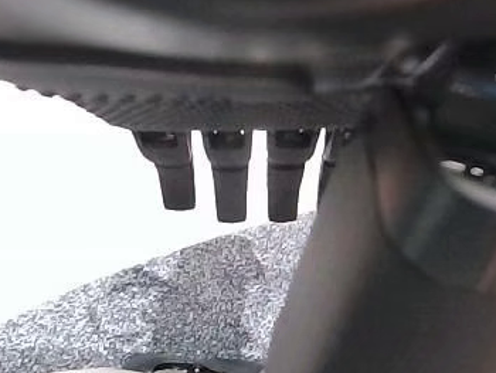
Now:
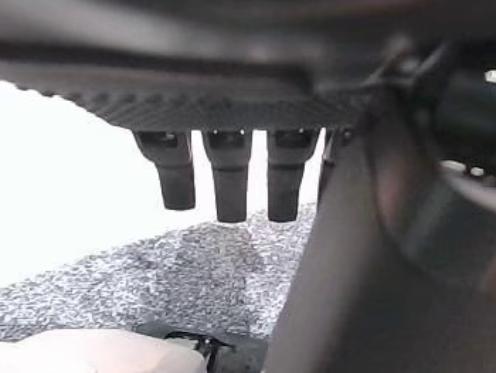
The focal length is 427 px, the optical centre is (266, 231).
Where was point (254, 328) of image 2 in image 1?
[244, 351]
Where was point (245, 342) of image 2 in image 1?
[236, 367]
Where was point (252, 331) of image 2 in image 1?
[243, 354]
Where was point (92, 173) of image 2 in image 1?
[70, 207]
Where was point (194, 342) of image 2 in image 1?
[184, 372]
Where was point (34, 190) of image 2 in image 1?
[11, 229]
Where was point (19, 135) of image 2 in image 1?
out of view
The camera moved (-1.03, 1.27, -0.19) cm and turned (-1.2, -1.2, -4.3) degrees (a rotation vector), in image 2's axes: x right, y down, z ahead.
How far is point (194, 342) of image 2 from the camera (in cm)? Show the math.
Same point in image 1: (184, 372)
Lens distortion: small
Corrected for the turn = (184, 372) rotated by (1.2, 1.2, 4.3) degrees = (184, 355)
Parallax in y = 355 - 342 = 13 px
Pixels from centre = 355 - 231 = 124 px
Depth = (focal length · move down - pixels from centre · move ahead) / parallax = (427 · 1.27 - 124 · (-0.19)) / 13 = (542.29 - (-23.56)) / 13 = 565.85 / 13 = 43.5 cm
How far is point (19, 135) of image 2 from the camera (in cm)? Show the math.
Same point in image 1: out of view, so can't triangulate
Estimated depth ≈ 50.0 cm
